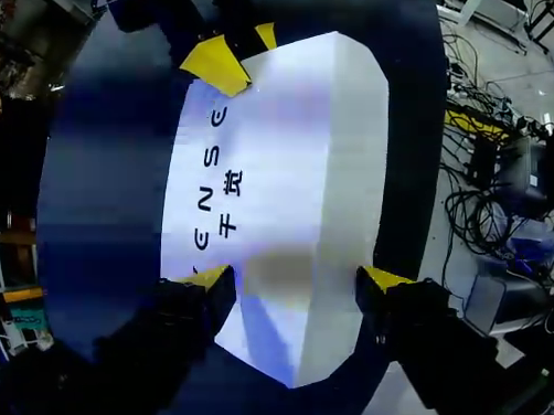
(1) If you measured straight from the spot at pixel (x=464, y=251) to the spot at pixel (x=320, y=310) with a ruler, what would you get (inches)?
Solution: 37.7 in
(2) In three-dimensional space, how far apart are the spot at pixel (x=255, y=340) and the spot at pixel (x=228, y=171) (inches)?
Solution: 4.0 in
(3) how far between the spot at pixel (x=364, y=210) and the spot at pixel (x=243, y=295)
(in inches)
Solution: 3.2 in
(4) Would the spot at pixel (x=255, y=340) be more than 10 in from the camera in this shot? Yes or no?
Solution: no
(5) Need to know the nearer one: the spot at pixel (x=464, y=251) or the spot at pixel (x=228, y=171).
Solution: the spot at pixel (x=228, y=171)
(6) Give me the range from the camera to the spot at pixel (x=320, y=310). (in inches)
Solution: 4.0 in
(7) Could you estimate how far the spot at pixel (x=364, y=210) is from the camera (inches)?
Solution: 4.4 in
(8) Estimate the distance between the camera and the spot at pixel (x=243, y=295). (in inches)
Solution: 4.9 in
